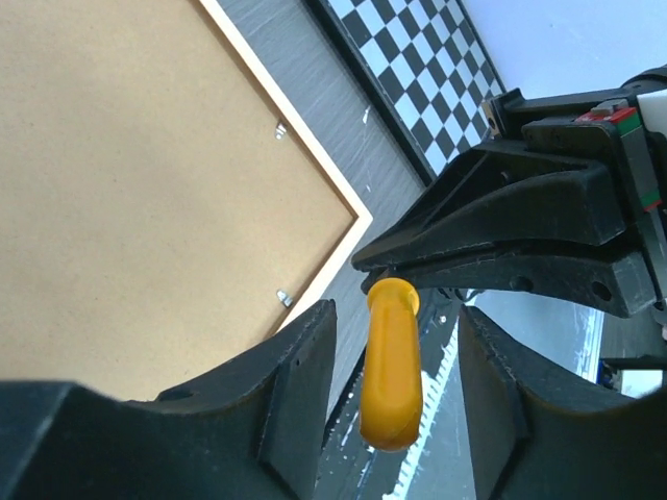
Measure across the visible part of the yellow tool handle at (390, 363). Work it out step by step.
Actual span ≈ 1.5 cm
Endpoints: (365, 362), (420, 366)
Span in the image = √((420 − 365)² + (366 − 362)²) = 55 px
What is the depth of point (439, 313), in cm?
56.0
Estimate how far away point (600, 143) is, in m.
0.126
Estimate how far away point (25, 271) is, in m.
0.257
